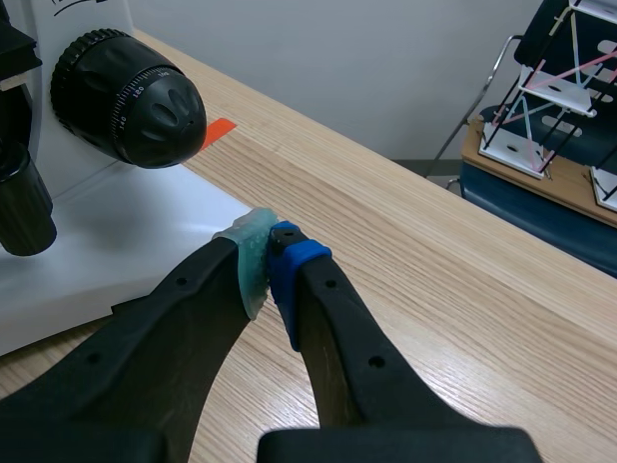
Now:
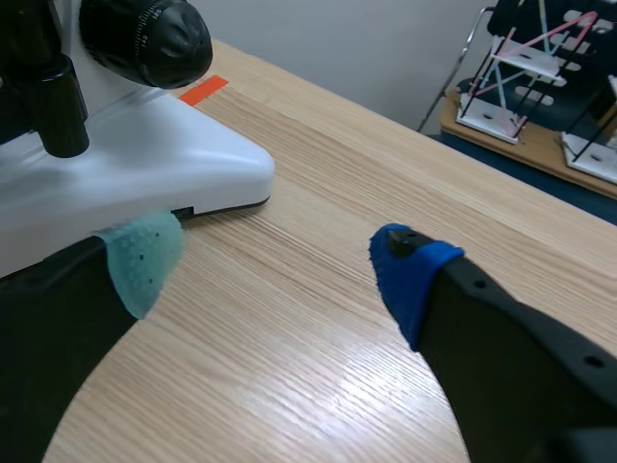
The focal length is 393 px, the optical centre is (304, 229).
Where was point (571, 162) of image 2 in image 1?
[602, 201]
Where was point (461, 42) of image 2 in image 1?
[487, 70]
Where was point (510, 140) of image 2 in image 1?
[536, 175]
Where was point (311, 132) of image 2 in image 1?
[324, 187]
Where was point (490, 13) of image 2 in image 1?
[518, 41]
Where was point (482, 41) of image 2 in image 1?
[509, 69]
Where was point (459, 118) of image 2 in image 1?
[482, 150]
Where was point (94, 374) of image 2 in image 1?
out of view
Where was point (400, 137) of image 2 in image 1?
[422, 193]
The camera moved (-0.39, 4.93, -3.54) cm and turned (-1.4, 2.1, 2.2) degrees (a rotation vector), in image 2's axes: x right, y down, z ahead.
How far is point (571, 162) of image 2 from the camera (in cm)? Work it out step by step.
In image 1: (602, 201)
Lens distortion: small
Without the rotation = (602, 201) rotated by (1.4, -2.1, -2.2) degrees = (579, 181)
Shift in y = 181 - 162 = 19 px
Pixels from centre = 181 - 229 = -48 px
Depth = (focal length * move down - pixels from centre * move ahead) / shift = (393 * 4.93 - (-48) * (-3.54)) / 19 = (1937.49 - 169.92) / 19 = 1767.57 / 19 = 93.0 cm
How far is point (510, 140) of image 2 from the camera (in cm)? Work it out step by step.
In image 1: (536, 175)
Lens distortion: small
Without the rotation = (536, 175) rotated by (1.4, -2.1, -2.2) degrees = (515, 158)
Shift in y = 158 - 140 = 18 px
Pixels from centre = 158 - 229 = -71 px
Depth = (focal length * move down - pixels from centre * move ahead) / shift = (393 * 4.93 - (-71) * (-3.54)) / 18 = (1937.49 - 251.34) / 18 = 1686.15 / 18 = 93.7 cm
